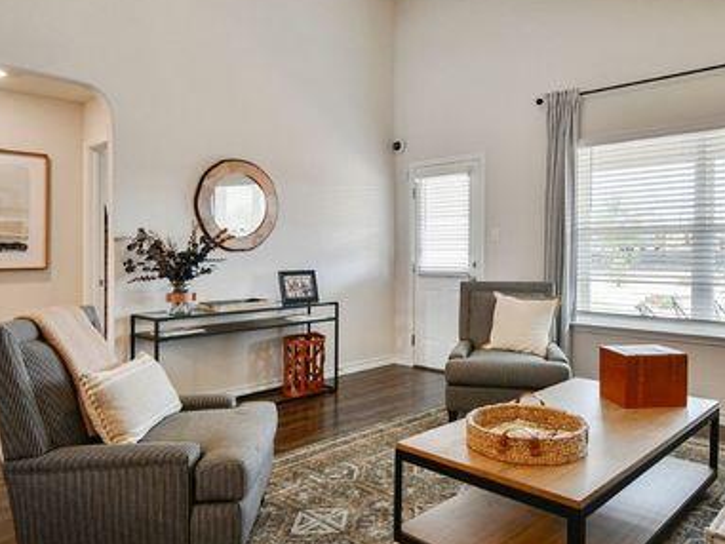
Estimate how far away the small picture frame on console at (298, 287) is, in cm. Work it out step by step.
Edges: (278, 287), (318, 287)
Actual size ≈ 33.6 cm
Size in pixels = 318 - 278 = 40 px
Focal length ≈ 580 px
Distance = focal length × actual size / size in pixels = 580 × 33.6 / 40 = 487.2 cm
